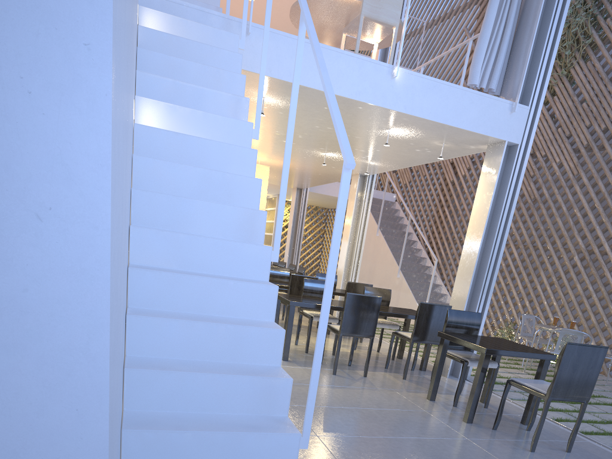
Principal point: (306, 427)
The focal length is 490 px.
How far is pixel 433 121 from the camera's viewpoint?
91.0 inches

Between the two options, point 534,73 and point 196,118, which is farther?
point 534,73

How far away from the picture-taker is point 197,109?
154 centimetres

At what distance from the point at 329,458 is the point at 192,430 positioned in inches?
23.2

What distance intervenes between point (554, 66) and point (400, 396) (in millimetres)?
3882

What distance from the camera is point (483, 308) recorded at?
110 inches

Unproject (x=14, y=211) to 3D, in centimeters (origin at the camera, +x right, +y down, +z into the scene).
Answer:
(-24, -18, 41)

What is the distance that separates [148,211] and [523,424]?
1713mm

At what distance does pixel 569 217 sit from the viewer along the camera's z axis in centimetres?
410

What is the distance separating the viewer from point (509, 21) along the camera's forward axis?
234cm

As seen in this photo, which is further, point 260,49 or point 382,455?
point 260,49

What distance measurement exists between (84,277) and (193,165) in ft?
4.11

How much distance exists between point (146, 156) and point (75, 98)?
111cm

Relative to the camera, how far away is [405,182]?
6102 millimetres

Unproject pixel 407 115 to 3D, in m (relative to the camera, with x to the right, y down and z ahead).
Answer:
(0.47, -1.45, 2.29)

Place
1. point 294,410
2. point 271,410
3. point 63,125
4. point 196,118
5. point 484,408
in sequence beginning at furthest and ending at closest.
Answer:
point 484,408 > point 294,410 > point 196,118 > point 271,410 > point 63,125

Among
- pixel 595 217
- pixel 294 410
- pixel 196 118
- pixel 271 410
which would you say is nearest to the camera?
pixel 271 410

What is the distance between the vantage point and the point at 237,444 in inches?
40.4

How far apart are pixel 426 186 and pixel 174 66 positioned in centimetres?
476

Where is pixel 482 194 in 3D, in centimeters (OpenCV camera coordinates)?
(94, -124, 261)

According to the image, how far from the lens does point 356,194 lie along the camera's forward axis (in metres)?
4.14

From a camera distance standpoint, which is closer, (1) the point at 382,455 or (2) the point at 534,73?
(1) the point at 382,455

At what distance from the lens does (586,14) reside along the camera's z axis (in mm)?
3909
